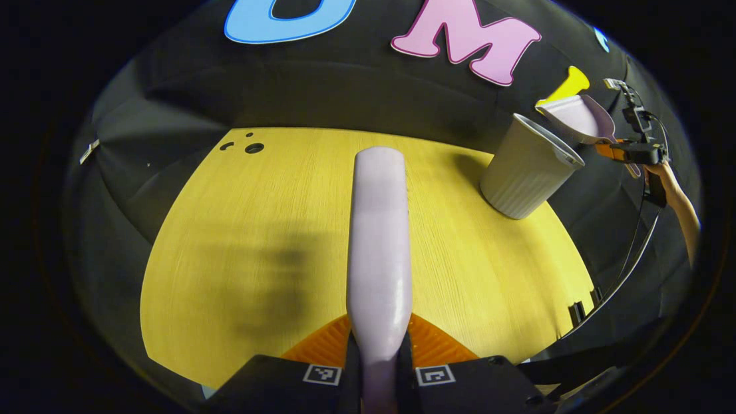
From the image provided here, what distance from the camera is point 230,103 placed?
45.8cm

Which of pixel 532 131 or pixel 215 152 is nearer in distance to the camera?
pixel 532 131

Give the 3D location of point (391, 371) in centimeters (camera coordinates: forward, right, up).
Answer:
(7.9, 1.1, -9.8)

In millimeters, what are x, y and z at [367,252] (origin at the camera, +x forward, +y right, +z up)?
(115, -1, -29)

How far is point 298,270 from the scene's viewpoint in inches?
12.22

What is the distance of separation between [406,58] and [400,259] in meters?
0.560

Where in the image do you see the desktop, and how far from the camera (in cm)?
(255, 239), 33.3 cm

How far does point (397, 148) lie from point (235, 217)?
493 millimetres

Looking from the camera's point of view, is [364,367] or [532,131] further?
[532,131]

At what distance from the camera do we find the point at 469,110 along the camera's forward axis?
55.2 cm

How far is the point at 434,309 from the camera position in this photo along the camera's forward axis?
294 mm

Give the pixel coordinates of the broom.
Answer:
[380, 239]

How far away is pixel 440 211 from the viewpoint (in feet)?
1.515

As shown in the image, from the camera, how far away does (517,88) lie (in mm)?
450

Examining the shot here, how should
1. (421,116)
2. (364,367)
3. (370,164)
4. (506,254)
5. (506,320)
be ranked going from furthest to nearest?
(421,116) → (506,254) → (506,320) → (370,164) → (364,367)

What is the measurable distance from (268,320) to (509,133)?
66.4 cm

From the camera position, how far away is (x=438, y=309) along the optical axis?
294 mm

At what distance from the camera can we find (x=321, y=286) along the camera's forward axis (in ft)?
0.978

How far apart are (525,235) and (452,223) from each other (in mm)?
240
